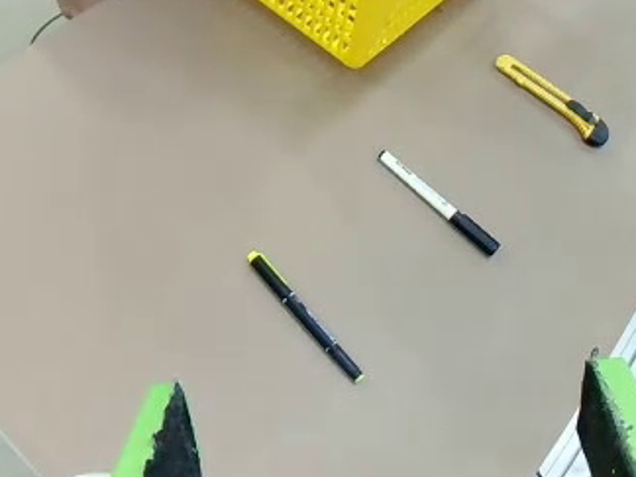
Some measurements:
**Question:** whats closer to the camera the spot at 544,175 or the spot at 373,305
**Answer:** the spot at 373,305

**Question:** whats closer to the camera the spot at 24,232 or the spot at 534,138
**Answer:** the spot at 24,232

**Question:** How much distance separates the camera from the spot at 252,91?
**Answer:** 65.6 cm

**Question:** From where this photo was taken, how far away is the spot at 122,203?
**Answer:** 58.2 cm

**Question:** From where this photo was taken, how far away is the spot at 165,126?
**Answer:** 62.2 cm

